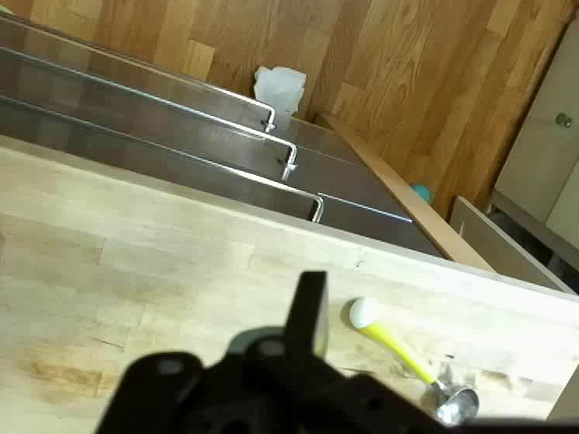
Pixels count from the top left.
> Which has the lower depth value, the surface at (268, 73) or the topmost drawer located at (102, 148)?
the topmost drawer located at (102, 148)
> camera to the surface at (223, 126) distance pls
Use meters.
approximately 0.765 m
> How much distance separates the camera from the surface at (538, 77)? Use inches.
approximately 54.9 in
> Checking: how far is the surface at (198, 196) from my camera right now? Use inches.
approximately 17.5 in
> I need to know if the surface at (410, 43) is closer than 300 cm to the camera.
yes
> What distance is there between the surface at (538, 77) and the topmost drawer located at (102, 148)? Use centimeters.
approximately 120.1 cm
